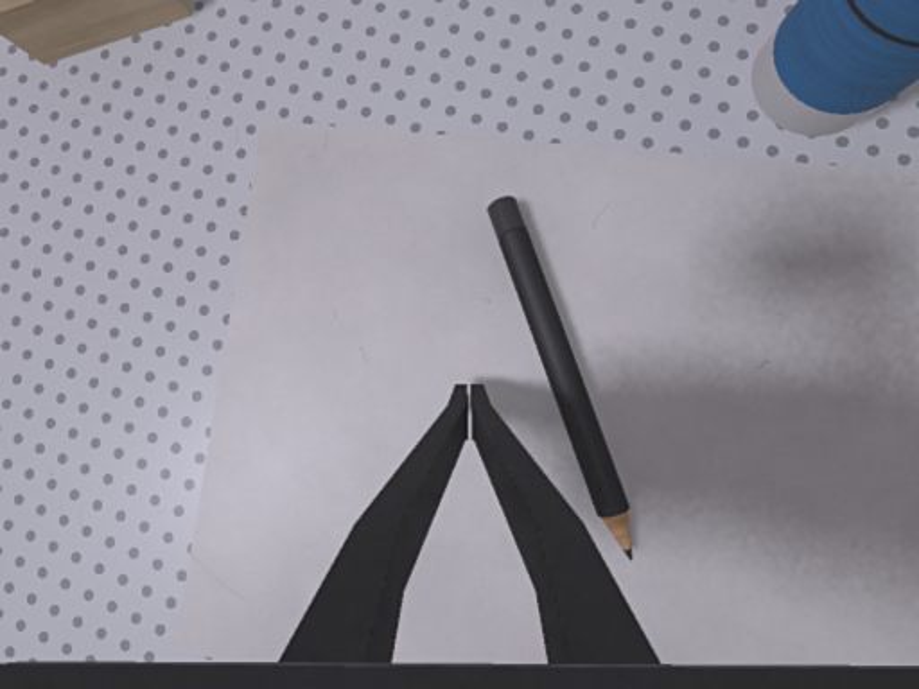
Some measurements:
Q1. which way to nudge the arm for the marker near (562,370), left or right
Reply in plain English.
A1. To bring the tool in line with the marker near (562,370), nudge it right.

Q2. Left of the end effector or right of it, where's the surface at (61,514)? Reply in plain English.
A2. To reach the surface at (61,514), the hand has to go left.

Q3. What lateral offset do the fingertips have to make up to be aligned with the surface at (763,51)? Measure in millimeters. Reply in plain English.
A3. The arm's lateral step to align the jaws with the surface at (763,51) is 116 millimeters to the right.

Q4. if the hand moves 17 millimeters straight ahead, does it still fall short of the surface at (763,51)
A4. Yes.

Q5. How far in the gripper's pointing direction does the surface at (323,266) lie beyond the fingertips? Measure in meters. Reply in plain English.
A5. Along the gripper's pointing direction, the surface at (323,266) lies ahead of the fingertips by 0.030 meters.

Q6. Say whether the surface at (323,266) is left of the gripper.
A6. Yes.

